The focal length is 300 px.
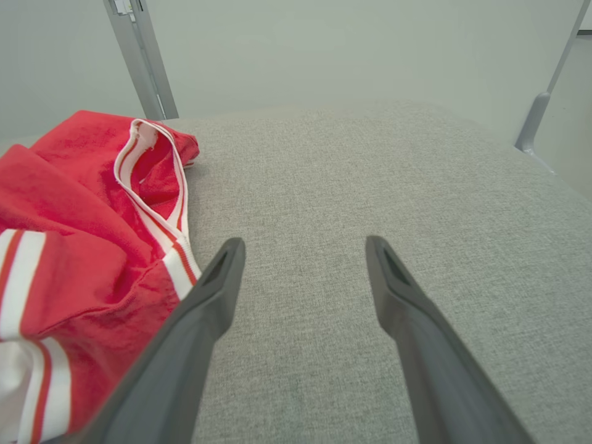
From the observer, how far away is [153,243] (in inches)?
7.59

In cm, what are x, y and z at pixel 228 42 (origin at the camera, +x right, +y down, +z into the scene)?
(-14.3, -38.0, 63.4)

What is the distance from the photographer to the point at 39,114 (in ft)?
2.11

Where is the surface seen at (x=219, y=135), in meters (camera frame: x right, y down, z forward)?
(-0.089, -0.102, 0.356)

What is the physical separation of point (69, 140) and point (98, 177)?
0.178ft

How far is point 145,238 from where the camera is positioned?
0.20 metres

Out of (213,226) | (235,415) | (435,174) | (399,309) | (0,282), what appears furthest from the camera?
(435,174)

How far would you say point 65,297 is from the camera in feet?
0.40

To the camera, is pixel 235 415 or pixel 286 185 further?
pixel 286 185

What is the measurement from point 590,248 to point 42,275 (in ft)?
1.12

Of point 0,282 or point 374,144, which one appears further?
point 374,144

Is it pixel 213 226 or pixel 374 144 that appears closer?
pixel 213 226

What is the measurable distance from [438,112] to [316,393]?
398mm

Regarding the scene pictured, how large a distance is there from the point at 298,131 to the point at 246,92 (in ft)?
1.36

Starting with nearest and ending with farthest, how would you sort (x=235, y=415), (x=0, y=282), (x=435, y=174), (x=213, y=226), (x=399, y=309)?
(x=399, y=309) → (x=0, y=282) → (x=235, y=415) → (x=213, y=226) → (x=435, y=174)

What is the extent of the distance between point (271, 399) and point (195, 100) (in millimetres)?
698

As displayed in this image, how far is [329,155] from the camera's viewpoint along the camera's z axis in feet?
1.03

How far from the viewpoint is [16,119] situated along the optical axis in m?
0.64

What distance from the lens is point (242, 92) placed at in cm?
70.4

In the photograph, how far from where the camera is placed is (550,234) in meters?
0.23

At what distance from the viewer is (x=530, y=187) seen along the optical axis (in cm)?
27.7

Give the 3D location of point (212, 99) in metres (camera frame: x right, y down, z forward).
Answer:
(-0.195, -0.286, 0.703)

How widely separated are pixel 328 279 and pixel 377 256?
104 millimetres
